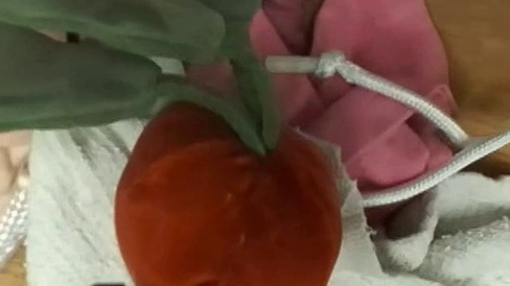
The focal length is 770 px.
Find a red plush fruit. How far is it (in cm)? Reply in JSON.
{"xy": [230, 234], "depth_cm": 21.4}
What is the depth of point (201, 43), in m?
0.224
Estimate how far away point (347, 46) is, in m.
0.311
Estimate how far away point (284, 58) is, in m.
0.295
